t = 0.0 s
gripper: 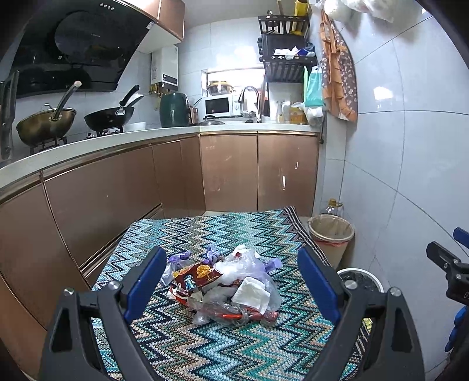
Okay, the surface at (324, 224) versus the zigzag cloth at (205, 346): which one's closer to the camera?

The zigzag cloth at (205, 346)

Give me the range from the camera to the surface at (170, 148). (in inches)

Roughly 38.0 inches

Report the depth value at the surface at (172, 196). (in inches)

Roughly 40.7 inches

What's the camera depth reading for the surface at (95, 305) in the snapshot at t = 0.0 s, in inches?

Roughly 2.2 inches

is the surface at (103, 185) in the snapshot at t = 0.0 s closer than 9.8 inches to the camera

No

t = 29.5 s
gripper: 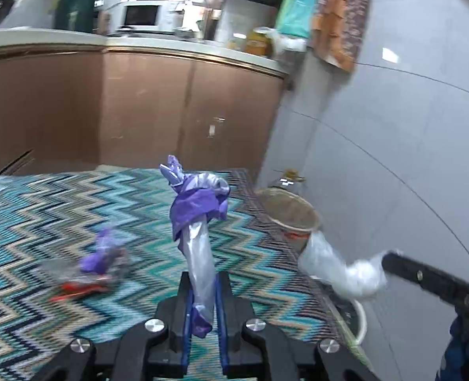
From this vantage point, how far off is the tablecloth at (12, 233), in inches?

Roughly 9.5 inches

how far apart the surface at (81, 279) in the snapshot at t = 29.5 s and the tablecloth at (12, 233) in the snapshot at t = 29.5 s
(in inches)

Roughly 6.8 inches

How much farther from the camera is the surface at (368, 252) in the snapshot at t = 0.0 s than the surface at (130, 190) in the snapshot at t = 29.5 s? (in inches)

8.6 inches

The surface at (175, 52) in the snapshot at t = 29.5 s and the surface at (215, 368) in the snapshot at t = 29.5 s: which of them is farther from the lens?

The surface at (175, 52) in the snapshot at t = 29.5 s

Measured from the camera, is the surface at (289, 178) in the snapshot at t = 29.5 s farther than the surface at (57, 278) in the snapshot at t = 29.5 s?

Yes

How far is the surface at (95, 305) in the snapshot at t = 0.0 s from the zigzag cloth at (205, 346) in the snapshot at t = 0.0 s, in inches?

Roughly 10.1 inches

